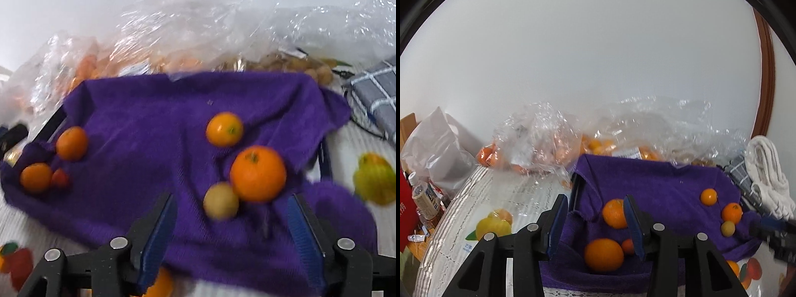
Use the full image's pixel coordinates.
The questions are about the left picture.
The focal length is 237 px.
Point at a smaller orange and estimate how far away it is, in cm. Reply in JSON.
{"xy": [225, 129], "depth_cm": 20.9}
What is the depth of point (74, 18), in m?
0.338
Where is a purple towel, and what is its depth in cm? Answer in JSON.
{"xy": [158, 114], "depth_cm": 27.3}
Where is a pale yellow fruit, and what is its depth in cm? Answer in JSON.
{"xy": [220, 200], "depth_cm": 16.5}
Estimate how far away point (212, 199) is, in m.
0.167
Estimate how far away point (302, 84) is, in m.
0.249
